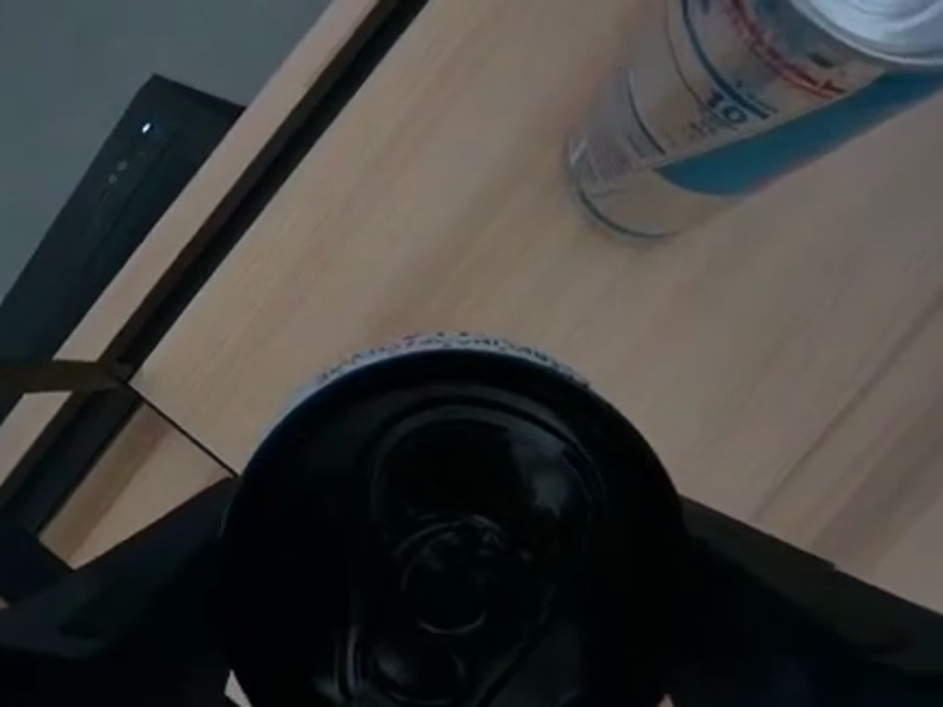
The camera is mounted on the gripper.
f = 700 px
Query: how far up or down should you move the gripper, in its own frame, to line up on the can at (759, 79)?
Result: 6.6 centimetres up
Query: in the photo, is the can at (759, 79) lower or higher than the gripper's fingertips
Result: higher
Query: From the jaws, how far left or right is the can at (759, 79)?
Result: 5.2 centimetres right
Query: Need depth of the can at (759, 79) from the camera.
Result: 11.7 centimetres
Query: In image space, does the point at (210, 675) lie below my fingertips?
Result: yes
